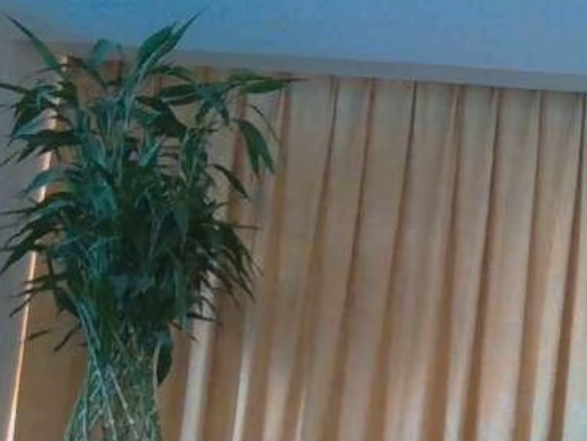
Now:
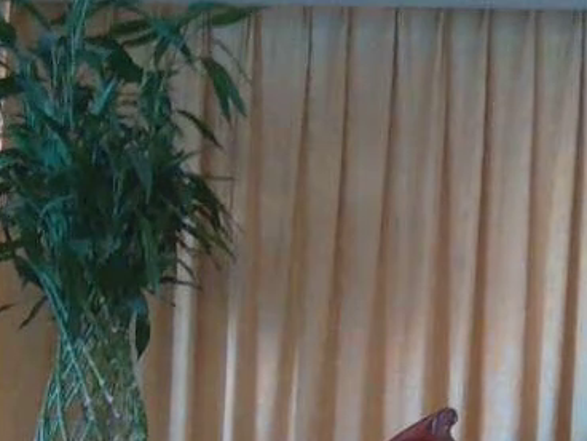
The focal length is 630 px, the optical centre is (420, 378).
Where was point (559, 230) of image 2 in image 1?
[554, 289]
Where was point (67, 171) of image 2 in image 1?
[113, 214]
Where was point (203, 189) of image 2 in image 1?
[230, 235]
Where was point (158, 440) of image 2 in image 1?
out of view
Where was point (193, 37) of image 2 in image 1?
[231, 102]
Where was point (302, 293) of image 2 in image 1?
[313, 334]
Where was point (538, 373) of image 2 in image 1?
[529, 420]
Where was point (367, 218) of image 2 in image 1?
[378, 268]
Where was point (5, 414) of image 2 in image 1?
[25, 432]
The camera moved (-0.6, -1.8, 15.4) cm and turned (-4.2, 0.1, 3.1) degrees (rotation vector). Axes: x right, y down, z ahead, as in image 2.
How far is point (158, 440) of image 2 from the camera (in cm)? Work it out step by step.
Same point in image 1: out of view, so can't triangulate
Depth ~ 244.3 cm
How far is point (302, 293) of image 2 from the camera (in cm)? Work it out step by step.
Same point in image 1: (313, 334)
Lens distortion: small
With the camera's turn undone = (313, 334) rotated by (4.2, -0.1, -3.1) degrees = (308, 293)
Parallax in x = 308 - 302 = 6 px, too small to triangulate
Depth ~ 240.7 cm
